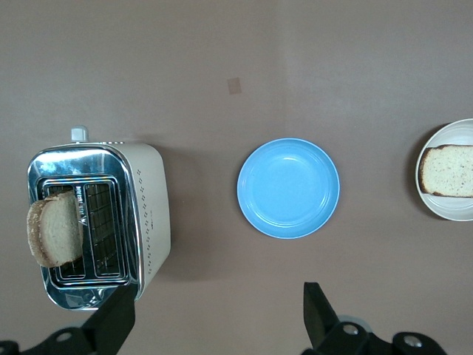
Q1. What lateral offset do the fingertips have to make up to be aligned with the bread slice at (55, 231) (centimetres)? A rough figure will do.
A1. Left 24 cm.

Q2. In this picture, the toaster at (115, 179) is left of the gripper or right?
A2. Left.

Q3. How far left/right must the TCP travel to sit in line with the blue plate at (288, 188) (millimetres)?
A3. Right 109 mm.

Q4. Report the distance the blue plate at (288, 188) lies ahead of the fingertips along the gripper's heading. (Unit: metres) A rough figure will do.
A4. Approximately 0.41 m.

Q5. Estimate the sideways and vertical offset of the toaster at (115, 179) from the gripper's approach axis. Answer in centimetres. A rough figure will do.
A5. Left 16 cm / up 4 cm.

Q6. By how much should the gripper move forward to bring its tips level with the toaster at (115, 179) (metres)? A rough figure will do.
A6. Approximately 0.24 m.

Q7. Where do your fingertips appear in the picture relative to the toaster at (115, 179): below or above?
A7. Below.

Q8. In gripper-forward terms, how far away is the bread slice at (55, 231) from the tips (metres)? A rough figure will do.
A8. Approximately 0.22 m.

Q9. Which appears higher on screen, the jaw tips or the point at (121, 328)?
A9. The jaw tips.

